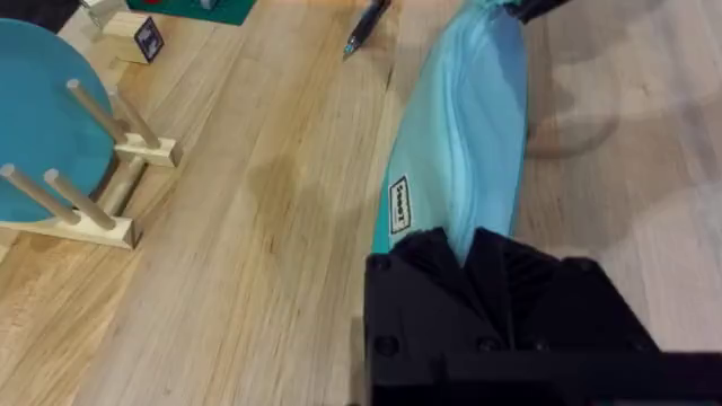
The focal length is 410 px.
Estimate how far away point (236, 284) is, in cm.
25.9
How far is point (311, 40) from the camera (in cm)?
37.4
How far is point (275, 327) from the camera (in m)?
0.245
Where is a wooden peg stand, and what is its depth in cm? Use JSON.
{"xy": [91, 224], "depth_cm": 26.3}
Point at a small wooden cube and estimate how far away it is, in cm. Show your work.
Location: (131, 33)
Edge pixels: (114, 49), (155, 25)
Size in the image = √((155 - 114)² + (49 - 25)²) = 48 px
Physical size ≈ 4.0 cm
Depth = focal length · physical size / size in the image = 410 · 4.0 / 48 = 34.2 cm
